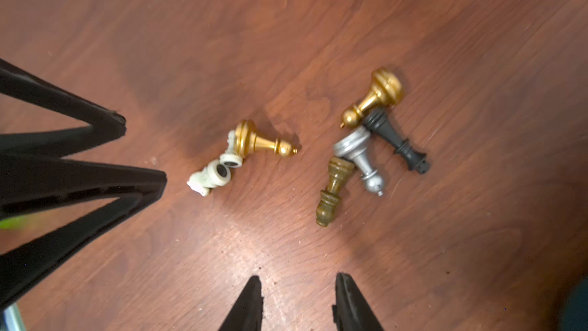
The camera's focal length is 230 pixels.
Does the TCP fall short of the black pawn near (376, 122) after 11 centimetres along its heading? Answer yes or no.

No.

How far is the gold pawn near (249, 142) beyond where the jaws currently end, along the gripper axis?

8 centimetres.

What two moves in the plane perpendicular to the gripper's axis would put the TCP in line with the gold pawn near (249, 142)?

4 centimetres left and 3 centimetres up.

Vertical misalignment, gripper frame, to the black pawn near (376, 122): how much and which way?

4 centimetres up.

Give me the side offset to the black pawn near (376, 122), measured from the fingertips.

4 centimetres right.

